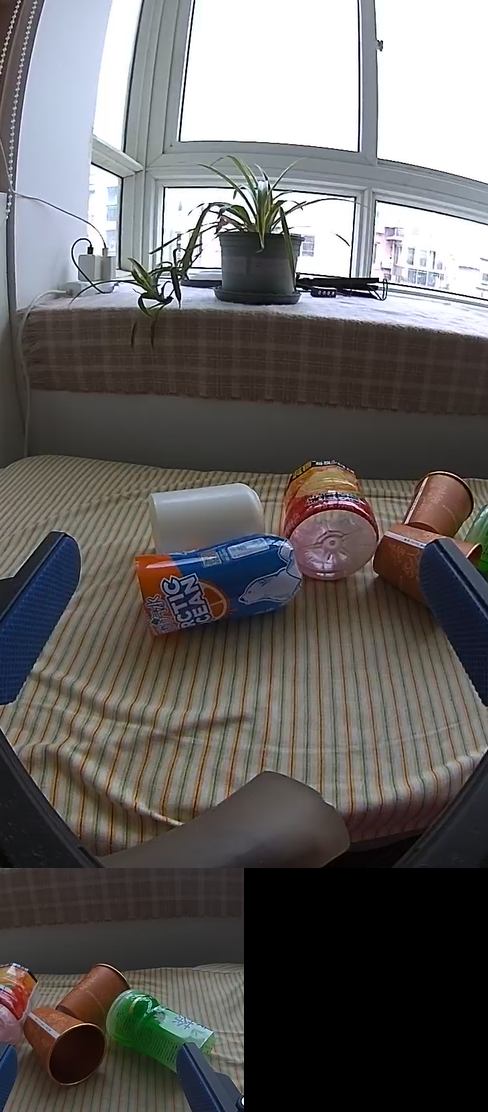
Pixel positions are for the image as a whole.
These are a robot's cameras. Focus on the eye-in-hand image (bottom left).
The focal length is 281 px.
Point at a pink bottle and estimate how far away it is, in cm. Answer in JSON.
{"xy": [0, 1005], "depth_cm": 30.8}
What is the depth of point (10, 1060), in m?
0.105
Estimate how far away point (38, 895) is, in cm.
53.5
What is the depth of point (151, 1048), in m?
0.282
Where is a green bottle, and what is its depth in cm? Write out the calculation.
Position in the image: (155, 1030)
Opposite edges: (145, 1055), (171, 1010)
Size in pixels = √((171 - 145)² + (1055 - 1010)²) = 52 px
True size ≈ 5.5 cm
Distance = focal length × true size / size in pixels = 281 × 5.5 / 52 = 29.7 cm
